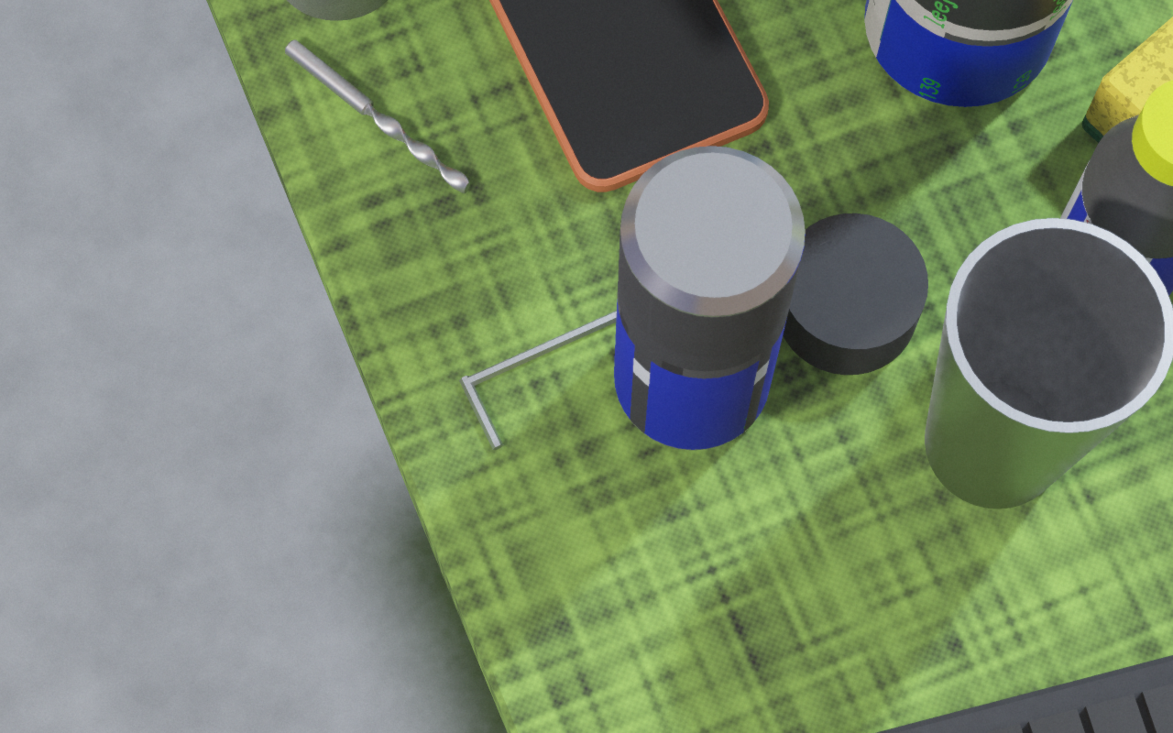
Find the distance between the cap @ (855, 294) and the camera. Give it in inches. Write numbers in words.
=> Thirty inches
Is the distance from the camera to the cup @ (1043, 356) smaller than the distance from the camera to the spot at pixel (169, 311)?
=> Yep
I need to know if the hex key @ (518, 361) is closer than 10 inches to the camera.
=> Nope
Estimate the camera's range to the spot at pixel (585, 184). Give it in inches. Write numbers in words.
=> Thirty-one inches
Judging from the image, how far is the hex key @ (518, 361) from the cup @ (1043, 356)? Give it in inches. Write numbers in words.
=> Seven inches
